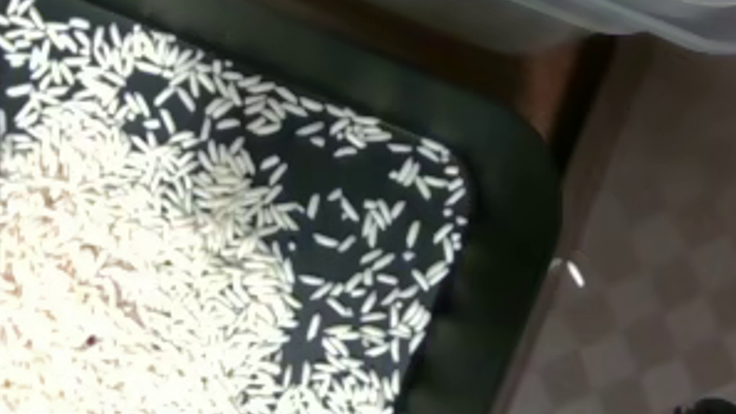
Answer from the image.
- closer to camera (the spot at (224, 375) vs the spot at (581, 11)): spot at (581, 11)
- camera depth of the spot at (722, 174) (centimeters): 22.1
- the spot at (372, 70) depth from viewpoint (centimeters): 20.7
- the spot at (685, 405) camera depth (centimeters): 22.3
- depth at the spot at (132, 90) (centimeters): 20.2
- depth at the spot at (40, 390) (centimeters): 19.8
